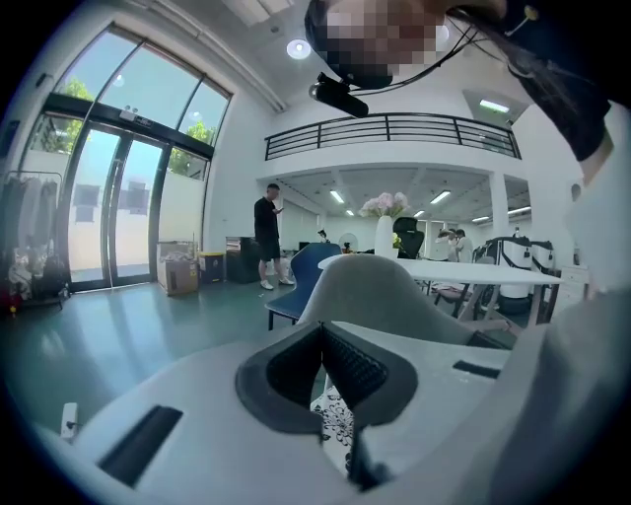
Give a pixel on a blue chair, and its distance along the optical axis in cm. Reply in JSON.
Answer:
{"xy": [298, 281], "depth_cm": 118.8}

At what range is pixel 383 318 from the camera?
1.246ft

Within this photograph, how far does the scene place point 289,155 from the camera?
3.009 meters

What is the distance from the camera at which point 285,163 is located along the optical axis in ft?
10.029

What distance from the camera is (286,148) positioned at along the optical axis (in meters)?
3.214

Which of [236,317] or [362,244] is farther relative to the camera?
[362,244]

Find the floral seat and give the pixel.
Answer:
(335, 429)

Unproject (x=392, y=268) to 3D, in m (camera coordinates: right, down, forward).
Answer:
(0.222, 0.053, 0.406)

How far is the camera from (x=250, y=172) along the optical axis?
3.198 meters

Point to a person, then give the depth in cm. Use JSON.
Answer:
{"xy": [267, 236], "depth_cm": 229.4}

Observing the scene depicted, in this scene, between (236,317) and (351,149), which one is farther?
(351,149)

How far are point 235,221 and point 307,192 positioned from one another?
287.4cm

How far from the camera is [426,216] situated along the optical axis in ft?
16.892

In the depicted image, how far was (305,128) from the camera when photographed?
2982mm

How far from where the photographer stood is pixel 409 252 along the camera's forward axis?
1.555 metres

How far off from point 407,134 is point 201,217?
4.436 metres

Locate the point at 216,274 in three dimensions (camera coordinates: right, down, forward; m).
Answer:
(-1.822, 0.432, 2.372)

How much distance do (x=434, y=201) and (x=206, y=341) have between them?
18.663 feet

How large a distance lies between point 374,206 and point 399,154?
2.552 m
